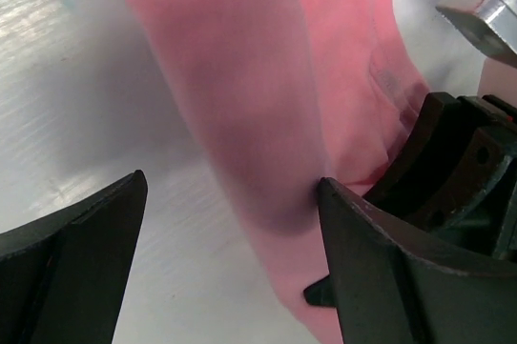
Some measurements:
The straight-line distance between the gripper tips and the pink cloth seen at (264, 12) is 0.07 metres.
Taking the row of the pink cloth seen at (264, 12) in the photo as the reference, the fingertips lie below it.
